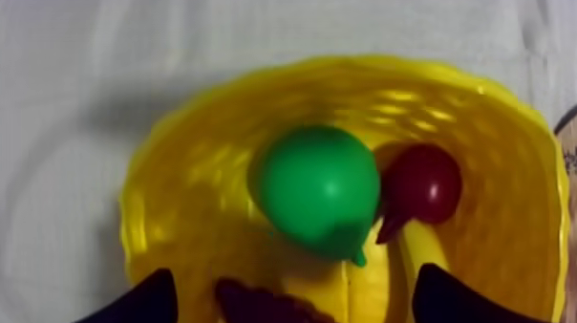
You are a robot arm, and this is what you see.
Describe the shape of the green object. It is rounded, with a small pointed tip at one end.
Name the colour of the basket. Bright yellow
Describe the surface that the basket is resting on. The basket is on a pale, whitish surface that looks like a cloth or sheet covering.
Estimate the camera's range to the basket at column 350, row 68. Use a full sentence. From the viewpoint of this photo, the basket at column 350, row 68 is 14.8cm away.
